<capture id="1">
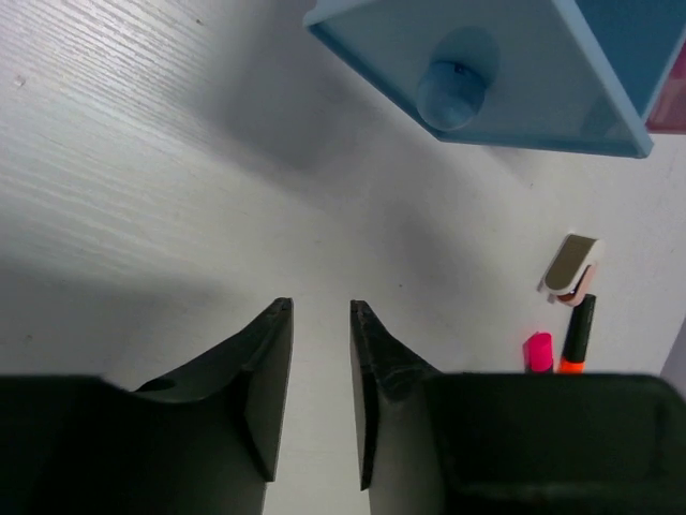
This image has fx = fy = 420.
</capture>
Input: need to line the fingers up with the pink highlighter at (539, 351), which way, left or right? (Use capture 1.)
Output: right
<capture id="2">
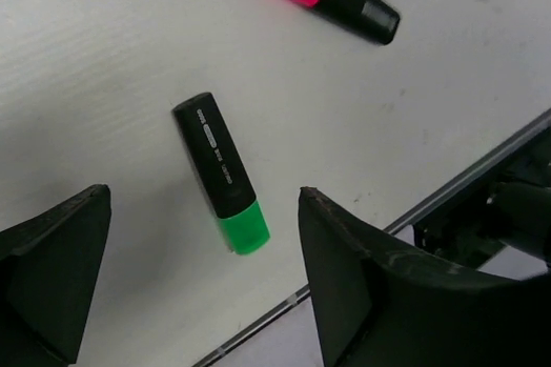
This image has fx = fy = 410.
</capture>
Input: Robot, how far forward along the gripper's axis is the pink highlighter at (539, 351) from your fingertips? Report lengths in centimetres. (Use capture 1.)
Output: 10.8
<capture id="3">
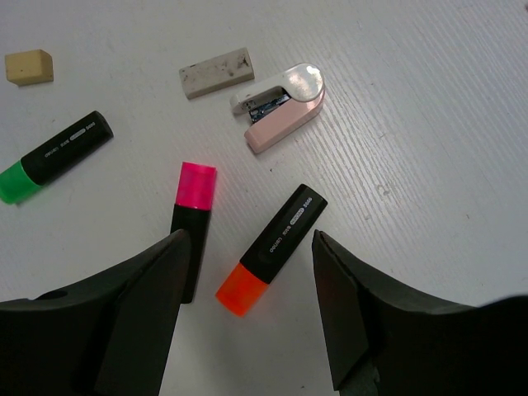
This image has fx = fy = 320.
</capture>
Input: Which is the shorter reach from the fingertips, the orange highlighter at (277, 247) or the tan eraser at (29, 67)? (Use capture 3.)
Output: orange highlighter
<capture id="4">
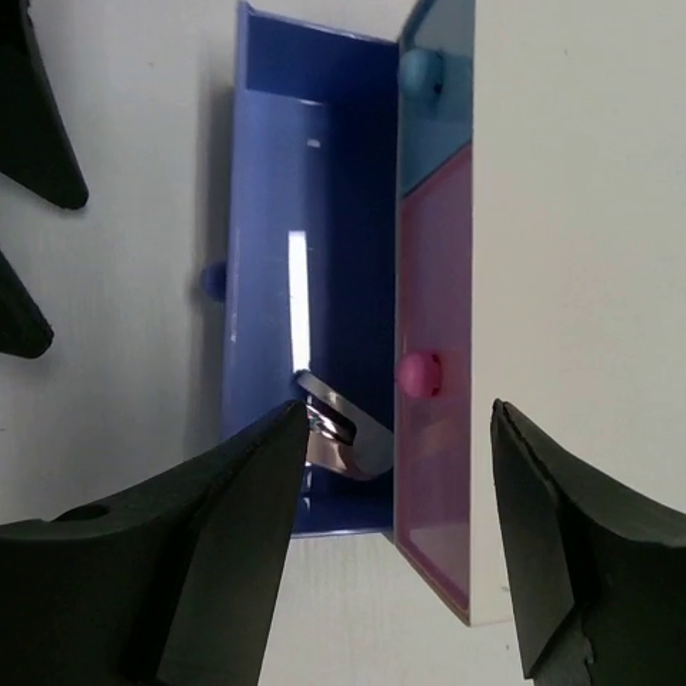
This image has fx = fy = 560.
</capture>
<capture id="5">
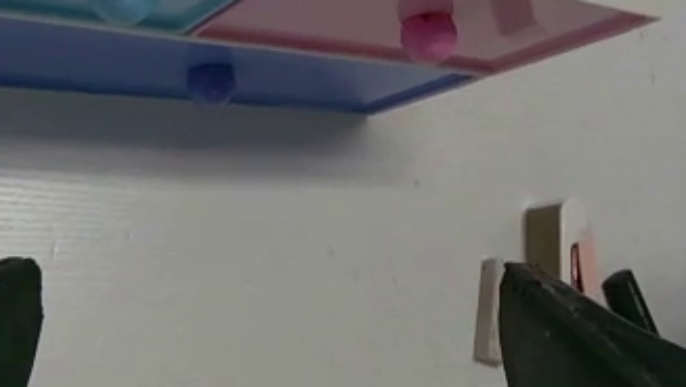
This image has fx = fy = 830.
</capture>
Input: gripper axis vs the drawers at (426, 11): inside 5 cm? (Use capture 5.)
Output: no
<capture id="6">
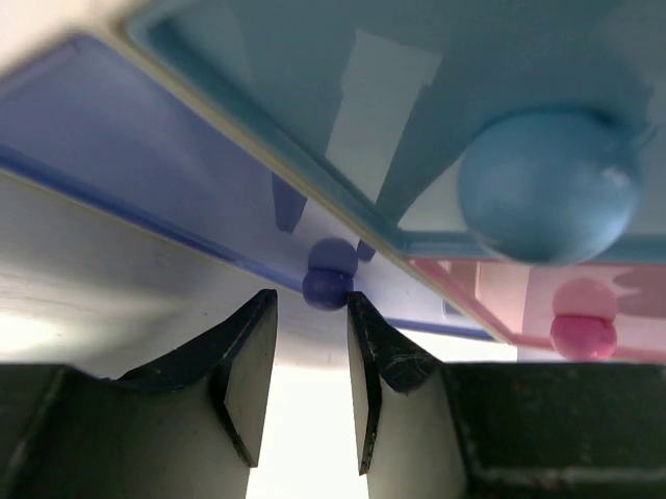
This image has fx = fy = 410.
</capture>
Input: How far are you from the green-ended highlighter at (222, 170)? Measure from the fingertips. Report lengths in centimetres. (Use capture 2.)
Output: 8.9
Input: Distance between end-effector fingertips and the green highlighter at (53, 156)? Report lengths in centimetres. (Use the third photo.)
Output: 19.9
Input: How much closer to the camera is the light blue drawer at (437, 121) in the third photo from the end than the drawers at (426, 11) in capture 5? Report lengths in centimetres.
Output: 7.0
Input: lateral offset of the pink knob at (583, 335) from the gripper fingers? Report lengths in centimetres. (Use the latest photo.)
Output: right: 9.3
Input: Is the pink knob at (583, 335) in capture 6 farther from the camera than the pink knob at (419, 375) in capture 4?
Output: no
